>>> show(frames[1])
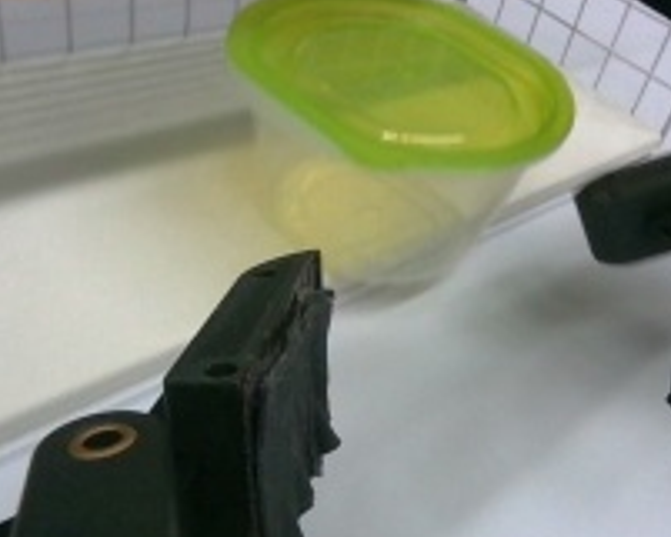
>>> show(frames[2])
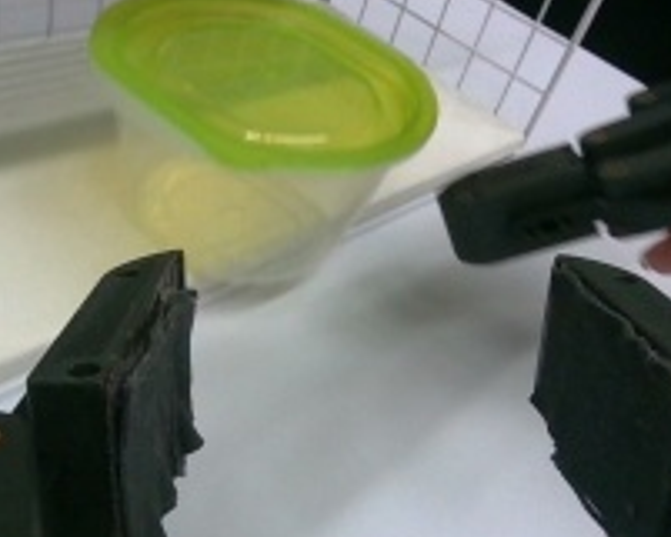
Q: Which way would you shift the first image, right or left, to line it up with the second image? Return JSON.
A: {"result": "left"}
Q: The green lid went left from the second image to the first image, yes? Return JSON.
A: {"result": "no"}
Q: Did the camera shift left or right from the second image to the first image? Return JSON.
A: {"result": "left"}
